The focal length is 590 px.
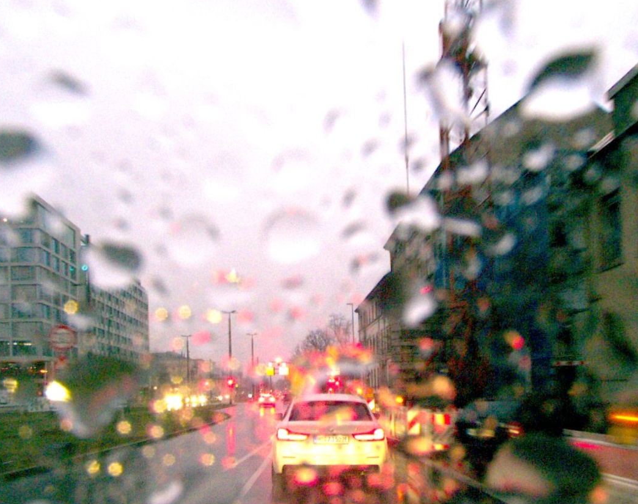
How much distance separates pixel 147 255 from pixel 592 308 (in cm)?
1497

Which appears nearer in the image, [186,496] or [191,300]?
[186,496]

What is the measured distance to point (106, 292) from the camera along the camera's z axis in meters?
13.2

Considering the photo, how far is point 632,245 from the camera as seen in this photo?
18.4m

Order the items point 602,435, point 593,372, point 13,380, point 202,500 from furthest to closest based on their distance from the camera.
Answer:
1. point 593,372
2. point 13,380
3. point 202,500
4. point 602,435

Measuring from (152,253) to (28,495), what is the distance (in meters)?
5.85

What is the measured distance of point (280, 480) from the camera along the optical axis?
25.5ft

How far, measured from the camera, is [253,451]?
26.0 feet

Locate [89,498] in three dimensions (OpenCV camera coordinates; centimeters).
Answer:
(-503, 524, 1200)

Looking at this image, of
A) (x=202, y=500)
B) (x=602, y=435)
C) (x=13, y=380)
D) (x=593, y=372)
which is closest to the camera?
(x=602, y=435)

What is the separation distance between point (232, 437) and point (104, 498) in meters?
6.12

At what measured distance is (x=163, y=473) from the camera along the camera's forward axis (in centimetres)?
1267

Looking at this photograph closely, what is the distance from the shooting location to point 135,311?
1343 cm

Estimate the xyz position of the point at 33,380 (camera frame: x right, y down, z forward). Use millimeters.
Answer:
(-6233, 2758, 12470)

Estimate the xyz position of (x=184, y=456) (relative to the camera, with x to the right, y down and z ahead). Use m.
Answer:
(-3.08, 4.53, 12.70)

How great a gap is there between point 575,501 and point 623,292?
14.4 metres

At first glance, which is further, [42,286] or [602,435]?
[42,286]

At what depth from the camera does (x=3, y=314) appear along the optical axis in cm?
1242

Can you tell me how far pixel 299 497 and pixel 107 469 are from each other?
21.3ft

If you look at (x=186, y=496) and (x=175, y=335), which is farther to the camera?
(x=175, y=335)

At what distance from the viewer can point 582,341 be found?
20.9m

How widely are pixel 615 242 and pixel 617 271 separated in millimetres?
1413

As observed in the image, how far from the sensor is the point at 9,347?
1239cm
